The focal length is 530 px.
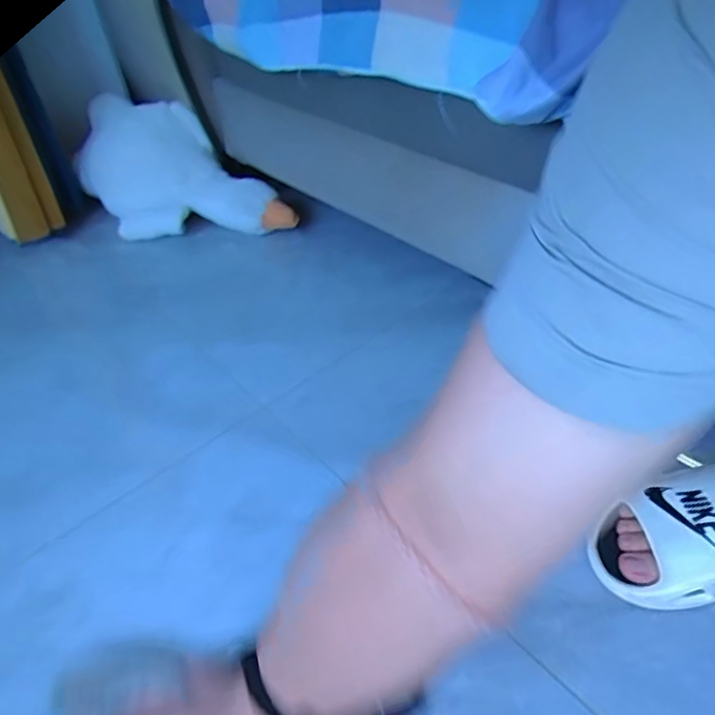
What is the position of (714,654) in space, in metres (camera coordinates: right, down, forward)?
(0.326, 0.271, 0.483)

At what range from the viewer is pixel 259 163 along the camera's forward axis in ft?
3.38

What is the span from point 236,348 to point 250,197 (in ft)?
1.27

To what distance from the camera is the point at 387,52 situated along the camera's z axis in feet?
2.03

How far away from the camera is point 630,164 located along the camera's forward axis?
0.17m

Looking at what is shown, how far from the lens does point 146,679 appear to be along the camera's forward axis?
462 mm

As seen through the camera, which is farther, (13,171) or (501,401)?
(13,171)

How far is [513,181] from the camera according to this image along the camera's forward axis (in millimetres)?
629

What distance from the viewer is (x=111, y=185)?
1.08 meters

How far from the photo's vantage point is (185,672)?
464 mm

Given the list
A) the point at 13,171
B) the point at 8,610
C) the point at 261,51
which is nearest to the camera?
the point at 8,610

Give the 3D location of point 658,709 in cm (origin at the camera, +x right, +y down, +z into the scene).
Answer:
(26.0, 30.4, 45.8)

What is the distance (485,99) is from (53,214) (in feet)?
2.94

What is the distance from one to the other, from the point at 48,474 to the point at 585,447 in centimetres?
65.7

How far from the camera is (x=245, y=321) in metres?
0.93

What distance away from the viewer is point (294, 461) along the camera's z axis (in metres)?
0.66

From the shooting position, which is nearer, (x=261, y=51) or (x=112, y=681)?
(x=112, y=681)

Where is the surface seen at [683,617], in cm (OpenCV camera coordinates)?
(30.9, 24.7, 50.3)

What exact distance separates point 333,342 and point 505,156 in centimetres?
37.3

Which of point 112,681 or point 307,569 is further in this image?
point 112,681

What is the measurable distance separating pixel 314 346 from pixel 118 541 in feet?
1.26

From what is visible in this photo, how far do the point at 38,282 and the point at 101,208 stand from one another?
20.2 cm

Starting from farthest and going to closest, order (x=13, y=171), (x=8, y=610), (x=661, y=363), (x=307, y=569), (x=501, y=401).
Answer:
1. (x=13, y=171)
2. (x=8, y=610)
3. (x=307, y=569)
4. (x=501, y=401)
5. (x=661, y=363)
